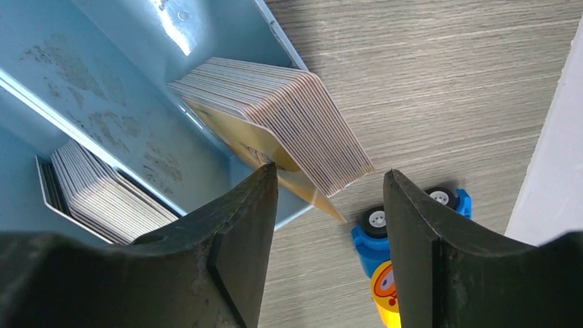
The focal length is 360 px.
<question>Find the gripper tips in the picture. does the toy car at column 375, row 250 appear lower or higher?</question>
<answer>The toy car at column 375, row 250 is lower in the picture.</answer>
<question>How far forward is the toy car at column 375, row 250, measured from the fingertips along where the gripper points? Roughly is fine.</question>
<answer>Approximately 17 millimetres.</answer>
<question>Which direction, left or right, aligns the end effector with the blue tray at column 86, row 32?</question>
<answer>From what I can see, left.</answer>
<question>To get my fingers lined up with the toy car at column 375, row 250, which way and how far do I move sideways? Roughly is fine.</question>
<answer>Just about 32 millimetres right.</answer>
